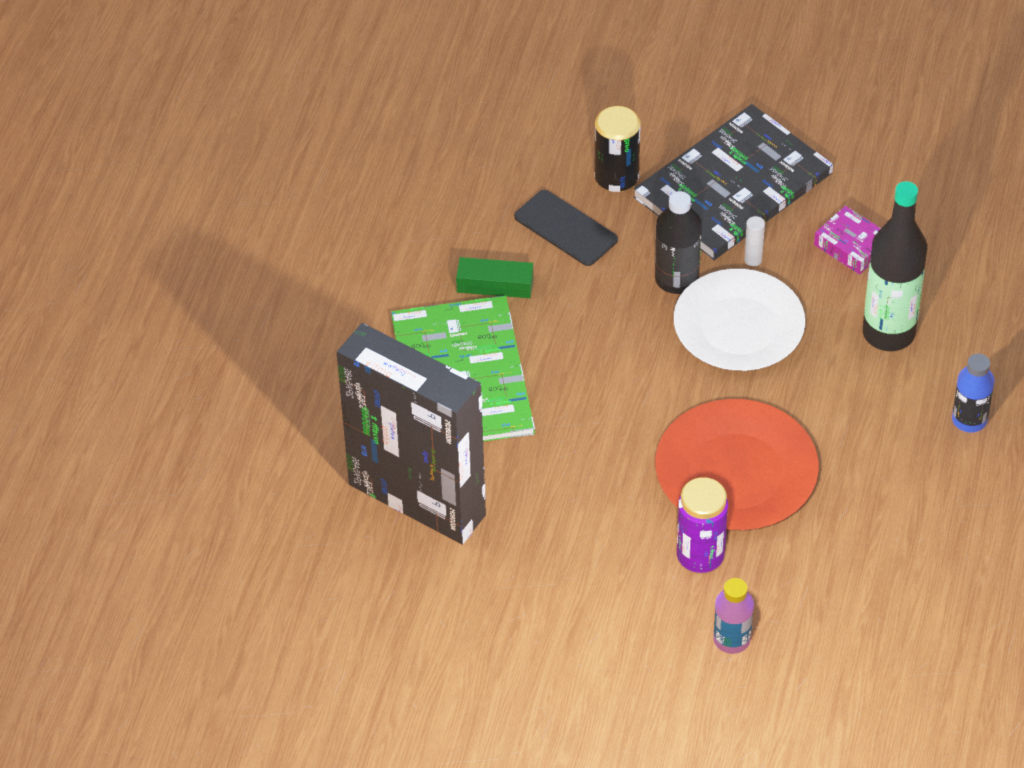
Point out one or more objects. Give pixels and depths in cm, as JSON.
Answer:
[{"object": "book", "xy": [737, 177], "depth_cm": 464.4}, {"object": "box", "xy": [412, 432], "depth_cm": 413.5}]

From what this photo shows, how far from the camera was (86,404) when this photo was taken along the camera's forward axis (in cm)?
442.7

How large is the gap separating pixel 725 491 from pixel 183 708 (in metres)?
0.763

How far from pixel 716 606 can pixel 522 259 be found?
71.4 cm

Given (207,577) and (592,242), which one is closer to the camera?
(207,577)

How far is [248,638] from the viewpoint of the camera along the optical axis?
4.182 meters

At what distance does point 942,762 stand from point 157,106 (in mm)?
1590

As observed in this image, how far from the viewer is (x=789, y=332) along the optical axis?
14.671ft

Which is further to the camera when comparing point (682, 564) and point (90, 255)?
point (90, 255)

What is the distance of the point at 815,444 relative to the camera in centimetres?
436.5

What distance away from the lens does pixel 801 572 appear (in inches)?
166.67

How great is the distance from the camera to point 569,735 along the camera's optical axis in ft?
13.392

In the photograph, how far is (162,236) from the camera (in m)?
4.616

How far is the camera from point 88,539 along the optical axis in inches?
168.68

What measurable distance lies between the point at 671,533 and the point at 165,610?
68.8 centimetres

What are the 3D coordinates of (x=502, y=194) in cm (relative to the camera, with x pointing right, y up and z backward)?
(-1.4, 27.9, -465.7)

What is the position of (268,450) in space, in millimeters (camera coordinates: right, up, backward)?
(-337, -92, -4373)
